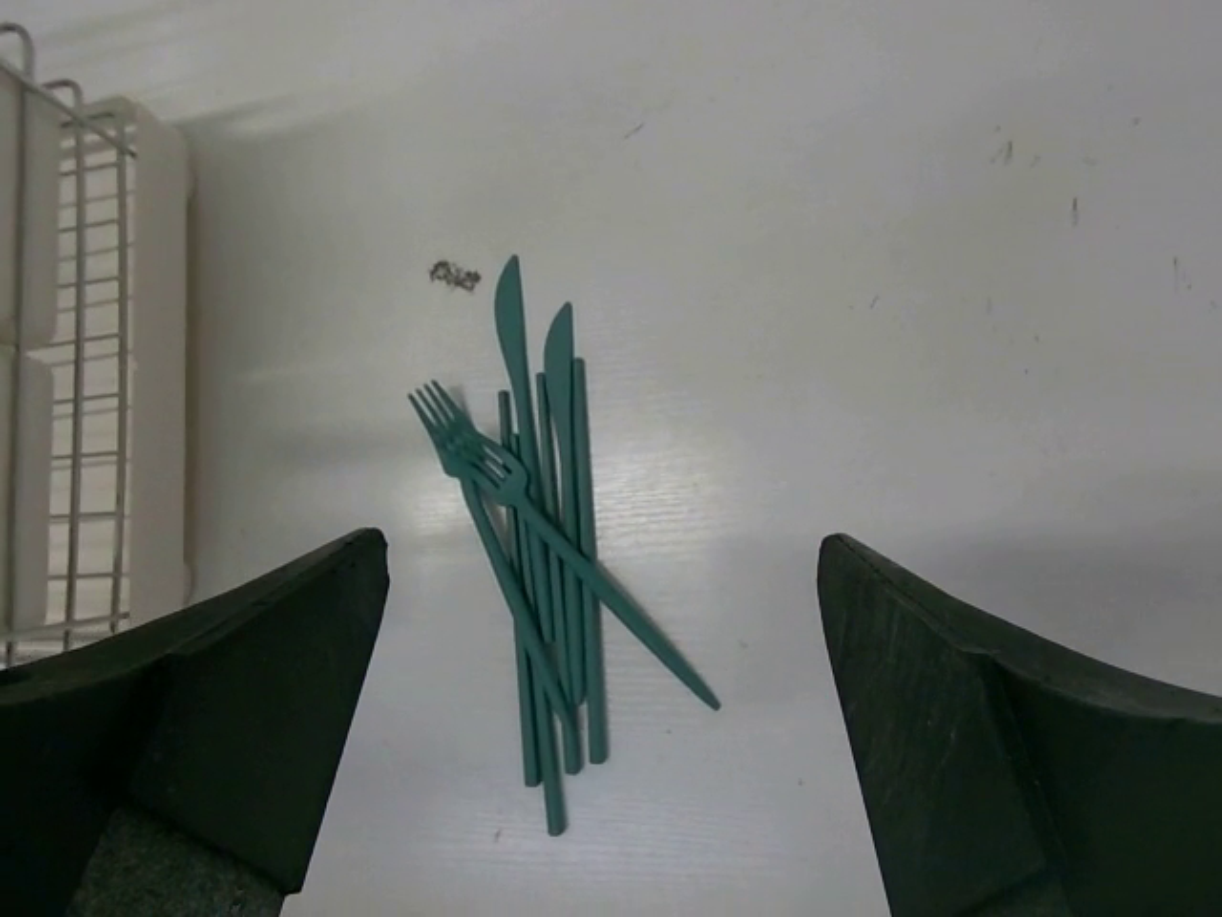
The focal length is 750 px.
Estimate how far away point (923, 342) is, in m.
0.32
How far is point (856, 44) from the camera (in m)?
0.34
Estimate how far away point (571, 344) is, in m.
0.36
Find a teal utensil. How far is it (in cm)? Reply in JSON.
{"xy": [478, 459], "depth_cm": 36.9}
